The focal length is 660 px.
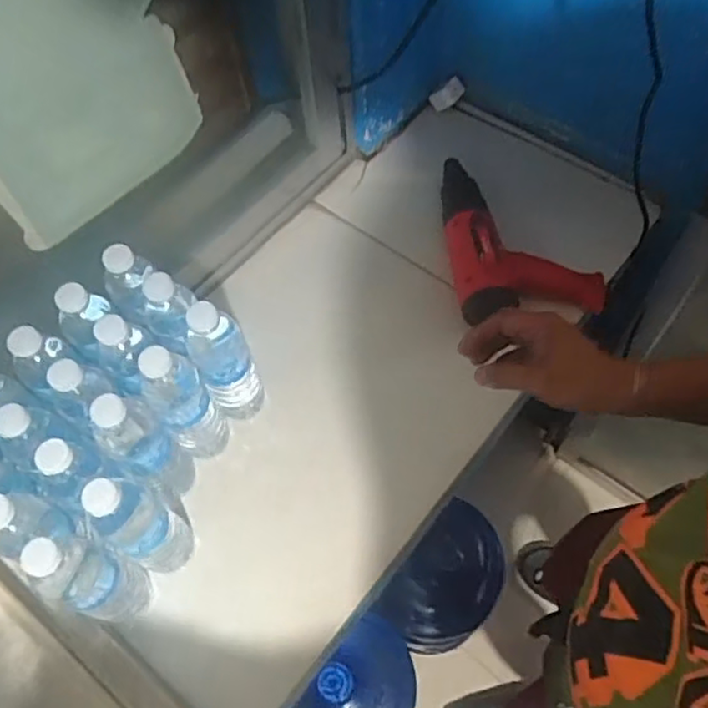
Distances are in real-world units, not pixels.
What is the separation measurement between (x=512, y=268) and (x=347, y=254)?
0.838 ft

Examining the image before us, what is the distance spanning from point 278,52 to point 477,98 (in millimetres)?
362

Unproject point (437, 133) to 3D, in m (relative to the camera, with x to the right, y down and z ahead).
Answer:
(0.146, -0.387, 1.157)

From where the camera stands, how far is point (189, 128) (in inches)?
31.44

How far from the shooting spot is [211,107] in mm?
1360

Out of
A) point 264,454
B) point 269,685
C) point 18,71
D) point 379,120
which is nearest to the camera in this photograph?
point 18,71

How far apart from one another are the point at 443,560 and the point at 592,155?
0.754 m

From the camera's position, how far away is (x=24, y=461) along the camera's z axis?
26.37 inches

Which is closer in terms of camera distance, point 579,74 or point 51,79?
point 51,79

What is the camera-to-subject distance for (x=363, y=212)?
1.050m

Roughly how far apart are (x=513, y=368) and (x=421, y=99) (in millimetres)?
721

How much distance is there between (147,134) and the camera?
2.486 feet

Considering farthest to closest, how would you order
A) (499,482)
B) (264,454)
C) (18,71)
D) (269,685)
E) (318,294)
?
(499,482), (318,294), (264,454), (269,685), (18,71)

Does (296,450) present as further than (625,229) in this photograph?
No

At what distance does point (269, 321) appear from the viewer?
946 millimetres

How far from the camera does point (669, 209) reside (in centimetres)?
98.6

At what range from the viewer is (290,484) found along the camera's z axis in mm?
857

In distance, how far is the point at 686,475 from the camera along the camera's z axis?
1.650 metres

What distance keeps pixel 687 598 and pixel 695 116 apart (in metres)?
0.709

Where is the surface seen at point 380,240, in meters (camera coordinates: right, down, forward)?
(0.041, -0.176, 1.028)

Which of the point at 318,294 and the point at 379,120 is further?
the point at 379,120

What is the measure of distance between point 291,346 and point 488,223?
32.9 cm

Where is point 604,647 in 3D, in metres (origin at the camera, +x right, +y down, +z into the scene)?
(0.164, 0.192, 0.430)
